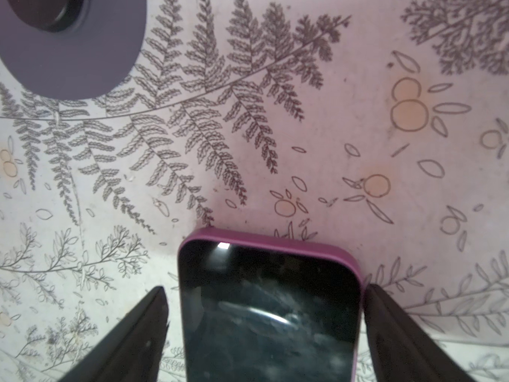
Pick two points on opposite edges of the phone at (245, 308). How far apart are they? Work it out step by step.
True span: about 7.2 cm
Opposite edges: (181, 308), (360, 308)
Span in the image = 360 - 181 = 179 px
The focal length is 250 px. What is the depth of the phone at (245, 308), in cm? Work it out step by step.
Depth = focal length * true span / span in the image = 250 * 7.2 / 179 = 10.1 cm
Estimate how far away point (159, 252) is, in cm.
11.7
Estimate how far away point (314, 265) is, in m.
0.088
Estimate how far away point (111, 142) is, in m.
0.111
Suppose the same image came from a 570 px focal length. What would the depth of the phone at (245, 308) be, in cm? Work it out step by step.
Depth = focal length * true span / span in the image = 570 * 7.2 / 179 = 22.9 cm
